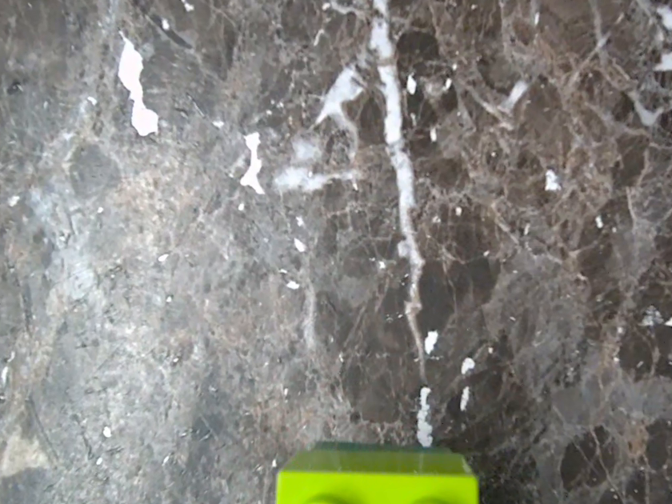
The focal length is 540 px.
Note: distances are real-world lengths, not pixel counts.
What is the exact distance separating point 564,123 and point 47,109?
16.7cm

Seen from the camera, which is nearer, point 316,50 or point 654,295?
point 654,295

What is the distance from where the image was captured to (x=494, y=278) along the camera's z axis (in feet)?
0.539

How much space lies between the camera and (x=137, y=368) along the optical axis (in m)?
0.170

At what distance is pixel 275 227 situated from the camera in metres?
0.172

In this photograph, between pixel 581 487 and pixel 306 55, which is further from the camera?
pixel 306 55

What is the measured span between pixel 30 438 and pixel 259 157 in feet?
0.355

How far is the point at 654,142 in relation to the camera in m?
0.166

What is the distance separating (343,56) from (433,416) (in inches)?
4.34

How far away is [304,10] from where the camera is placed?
182 mm

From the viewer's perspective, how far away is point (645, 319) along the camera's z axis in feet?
0.520

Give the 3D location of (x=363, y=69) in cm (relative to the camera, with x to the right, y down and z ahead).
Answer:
(1.0, -5.4, 17.7)

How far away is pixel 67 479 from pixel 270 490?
6.3 centimetres

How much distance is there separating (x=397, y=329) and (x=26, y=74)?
0.144 m

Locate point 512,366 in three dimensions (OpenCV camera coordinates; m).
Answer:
(0.055, 0.033, 0.160)

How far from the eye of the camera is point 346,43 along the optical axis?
0.179m

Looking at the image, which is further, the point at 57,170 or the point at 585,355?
the point at 57,170

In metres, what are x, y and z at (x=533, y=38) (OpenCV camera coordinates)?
(0.064, -0.064, 0.174)

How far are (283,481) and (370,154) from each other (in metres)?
0.112

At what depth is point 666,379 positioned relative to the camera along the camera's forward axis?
6.12 inches

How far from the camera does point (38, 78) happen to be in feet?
0.611
